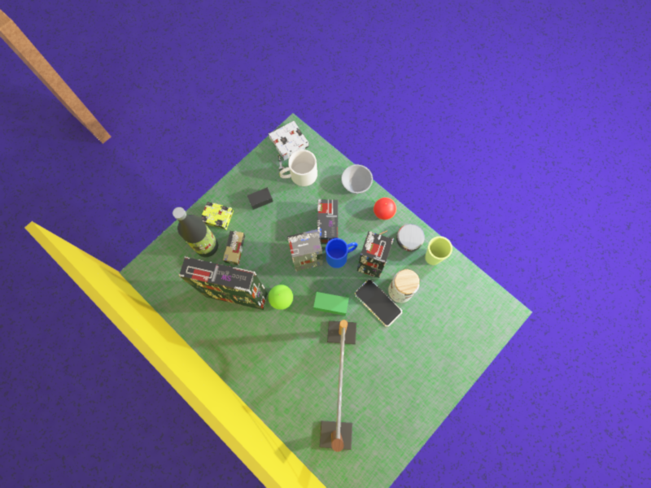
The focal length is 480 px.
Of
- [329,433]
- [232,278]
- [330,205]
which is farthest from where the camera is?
[330,205]

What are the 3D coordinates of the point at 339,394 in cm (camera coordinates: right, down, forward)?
(3.6, 38.0, 122.5)

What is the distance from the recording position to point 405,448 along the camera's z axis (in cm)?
137.5

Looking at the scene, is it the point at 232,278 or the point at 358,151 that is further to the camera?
the point at 358,151

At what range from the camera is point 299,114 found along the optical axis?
7.992ft

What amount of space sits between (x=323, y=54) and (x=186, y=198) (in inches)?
40.96

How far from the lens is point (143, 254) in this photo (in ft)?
5.093

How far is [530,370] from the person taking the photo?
2059mm

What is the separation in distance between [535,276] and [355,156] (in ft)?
3.285

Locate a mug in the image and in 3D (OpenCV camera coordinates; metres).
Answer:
(301, 166), at (-0.081, -0.262, 1.635)

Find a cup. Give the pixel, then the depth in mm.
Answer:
[438,250], 1526 mm

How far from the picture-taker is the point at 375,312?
1482 millimetres

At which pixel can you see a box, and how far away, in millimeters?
(306, 250), 1379 millimeters

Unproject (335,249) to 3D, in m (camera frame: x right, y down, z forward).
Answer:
(0.032, 0.017, 1.547)

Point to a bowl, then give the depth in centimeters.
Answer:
(356, 179), 161.9 centimeters

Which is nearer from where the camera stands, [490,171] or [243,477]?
[243,477]

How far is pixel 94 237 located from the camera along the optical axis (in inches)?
88.68

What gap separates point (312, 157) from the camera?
62.04 inches

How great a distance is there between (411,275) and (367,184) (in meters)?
0.378

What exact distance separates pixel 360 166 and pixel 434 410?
788 millimetres

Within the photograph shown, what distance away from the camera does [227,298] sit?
142.0 cm
